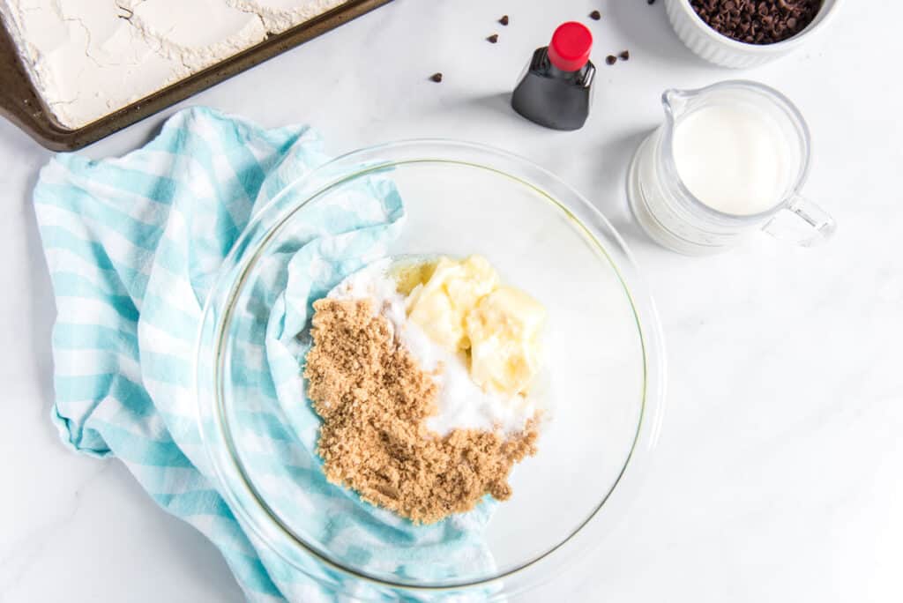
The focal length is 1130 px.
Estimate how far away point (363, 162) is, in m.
0.651
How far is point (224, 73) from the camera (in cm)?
66.2
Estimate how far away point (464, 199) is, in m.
0.671
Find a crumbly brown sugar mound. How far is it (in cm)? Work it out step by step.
Position in the image: (395, 421)
Endpoints: (311, 330), (474, 504)
Size in the image = sqrt((474 - 311)^2 + (504 - 330)^2) = 238 px
Actual size ≈ 13.1 cm
Distance from the camera = focal length * actual size / size in the image = 1130 * 13.1 / 238 = 62.2 cm
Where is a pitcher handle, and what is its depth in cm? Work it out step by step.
Position in the image: (802, 224)
Endpoints: (765, 224), (836, 225)
Size in the image = sqrt((836 - 765)^2 + (225 - 224)^2) = 71 px
Actual size ≈ 3.9 cm
Distance from the camera = focal length * actual size / size in the image = 1130 * 3.9 / 71 = 62.1 cm
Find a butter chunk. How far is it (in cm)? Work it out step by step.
Position in the image: (505, 340)
Endpoints: (501, 391), (510, 287)
Size in the image = sqrt((510 - 501)^2 + (391 - 287)^2) = 104 px
Actual size ≈ 5.8 cm
Distance from the camera = focal length * actual size / size in the image = 1130 * 5.8 / 104 = 63.0 cm
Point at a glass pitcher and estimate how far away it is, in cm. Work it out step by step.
Position in the image: (703, 218)
Endpoints: (627, 183), (807, 171)
Size in the image = sqrt((807 - 627)^2 + (183 - 171)^2) = 180 px
Actual size ≈ 10.1 cm
Distance from the camera = focal length * actual size / size in the image = 1130 * 10.1 / 180 = 63.4 cm
